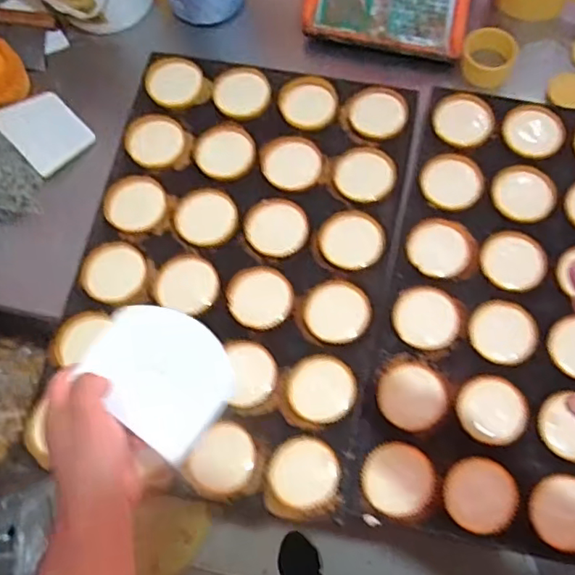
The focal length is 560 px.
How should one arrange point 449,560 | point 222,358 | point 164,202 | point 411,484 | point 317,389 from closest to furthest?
1. point 222,358
2. point 411,484
3. point 317,389
4. point 164,202
5. point 449,560

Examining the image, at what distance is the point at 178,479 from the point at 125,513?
0.227 m

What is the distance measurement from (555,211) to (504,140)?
12.6 cm

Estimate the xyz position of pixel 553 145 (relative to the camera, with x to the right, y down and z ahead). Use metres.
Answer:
(0.354, -0.187, 0.727)

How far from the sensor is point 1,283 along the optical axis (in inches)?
33.96

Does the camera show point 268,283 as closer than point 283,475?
No

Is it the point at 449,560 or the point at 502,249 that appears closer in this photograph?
the point at 502,249

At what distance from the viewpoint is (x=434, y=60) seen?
2.724 ft

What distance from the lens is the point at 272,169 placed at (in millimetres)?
765

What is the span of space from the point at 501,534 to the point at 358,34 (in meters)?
0.702

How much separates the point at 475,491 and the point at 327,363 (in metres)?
0.220

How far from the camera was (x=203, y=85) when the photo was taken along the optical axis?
0.830 metres

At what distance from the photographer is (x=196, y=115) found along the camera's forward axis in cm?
83.0

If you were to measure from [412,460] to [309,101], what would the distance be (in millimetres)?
498

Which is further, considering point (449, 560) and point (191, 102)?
point (449, 560)

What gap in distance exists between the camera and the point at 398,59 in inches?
34.06

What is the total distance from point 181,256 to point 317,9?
0.422 meters

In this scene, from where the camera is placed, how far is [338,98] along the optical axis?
2.600ft

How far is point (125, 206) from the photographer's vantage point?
30.14 inches

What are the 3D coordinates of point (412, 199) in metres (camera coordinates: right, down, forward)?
(0.169, -0.114, 0.741)

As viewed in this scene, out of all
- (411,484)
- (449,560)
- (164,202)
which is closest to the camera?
(411,484)

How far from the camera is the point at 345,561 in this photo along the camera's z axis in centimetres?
132.0

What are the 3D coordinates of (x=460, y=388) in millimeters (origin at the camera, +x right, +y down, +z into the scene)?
(207, 121, 640)
